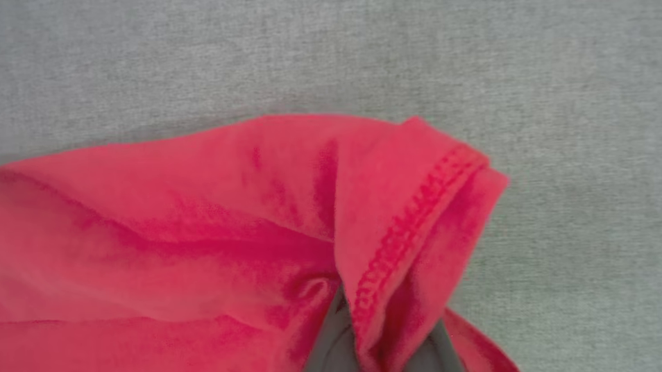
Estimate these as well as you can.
(1) Let me know the depth of point (128, 126).
Solution: 16.7 cm
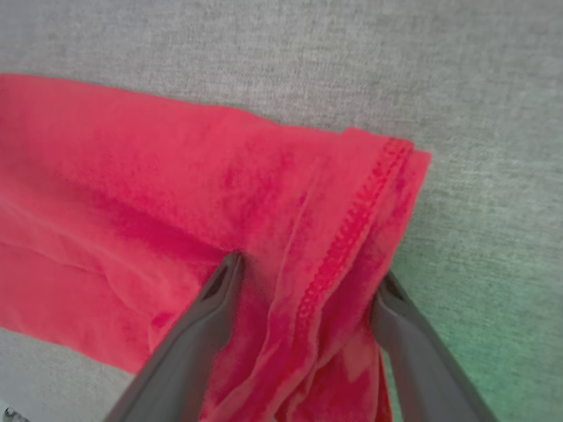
(2) Let me know the depth of point (104, 121).
Solution: 11.5 cm
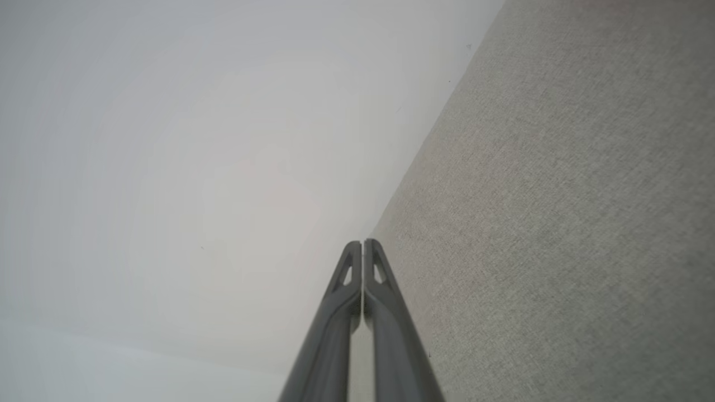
(3) Let me know the depth of point (123, 32).
Solution: 44.3 cm
